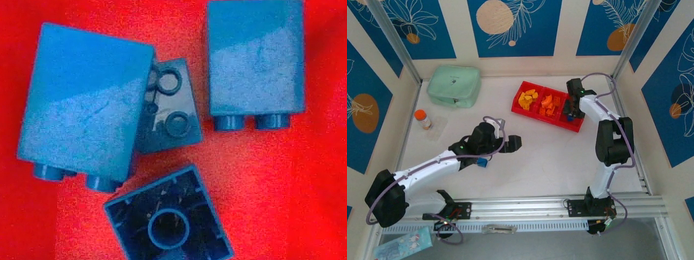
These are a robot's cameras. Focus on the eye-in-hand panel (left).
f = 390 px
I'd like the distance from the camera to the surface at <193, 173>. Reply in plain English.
Approximately 11.8 centimetres.

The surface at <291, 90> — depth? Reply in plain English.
It's roughly 13.1 centimetres from the lens.

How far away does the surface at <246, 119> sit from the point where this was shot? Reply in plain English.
15.9 centimetres from the camera.

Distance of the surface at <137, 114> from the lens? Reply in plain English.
Maybe 10.5 centimetres.

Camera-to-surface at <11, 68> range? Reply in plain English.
Depth: 11.5 centimetres.

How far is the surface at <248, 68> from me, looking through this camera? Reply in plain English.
13.2 centimetres, roughly.

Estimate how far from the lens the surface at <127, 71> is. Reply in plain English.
10.5 centimetres.

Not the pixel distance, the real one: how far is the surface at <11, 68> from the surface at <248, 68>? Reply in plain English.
It's about 7.5 centimetres.

